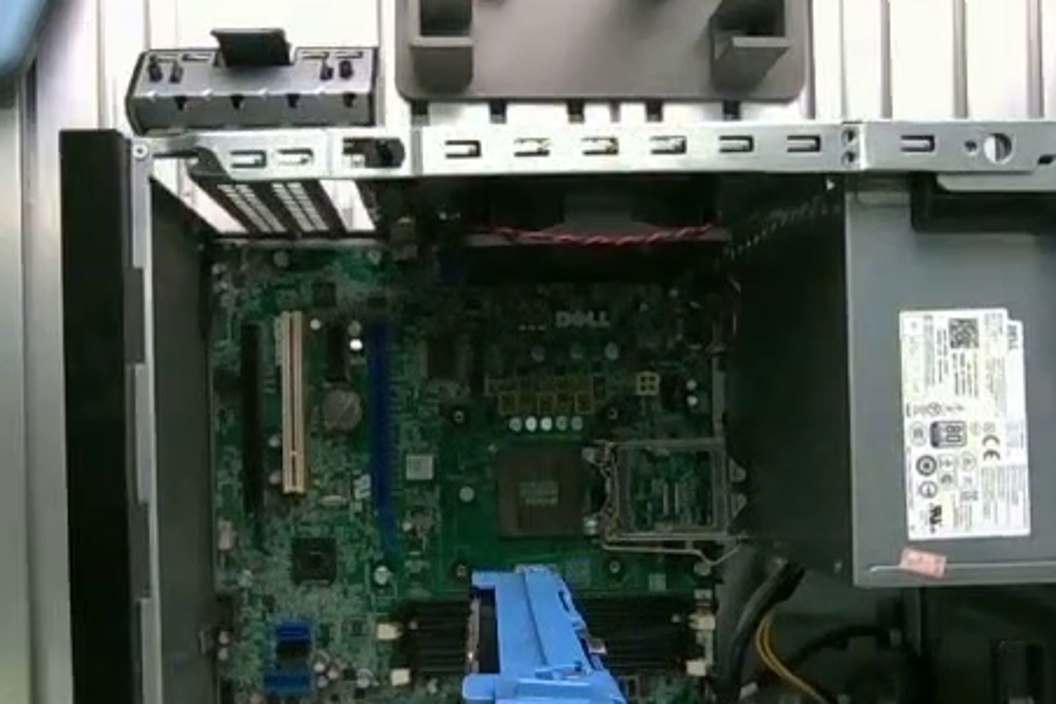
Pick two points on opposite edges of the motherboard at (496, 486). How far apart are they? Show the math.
Physical size ≈ 24.5 cm
Edges: (219, 492), (731, 482)
Size in pixels = sqrt((731 - 219)^2 + (492 - 482)^2) = 512 px
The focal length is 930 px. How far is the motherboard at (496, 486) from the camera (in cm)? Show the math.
Depth = focal length * physical size / size in pixels = 930 * 24.5 / 512 = 44.5 cm
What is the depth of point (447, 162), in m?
0.294
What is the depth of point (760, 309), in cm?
40.3
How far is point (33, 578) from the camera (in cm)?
46.7
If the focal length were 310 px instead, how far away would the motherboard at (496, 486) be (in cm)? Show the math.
Depth = focal length * physical size / size in pixels = 310 * 24.5 / 512 = 14.8 cm
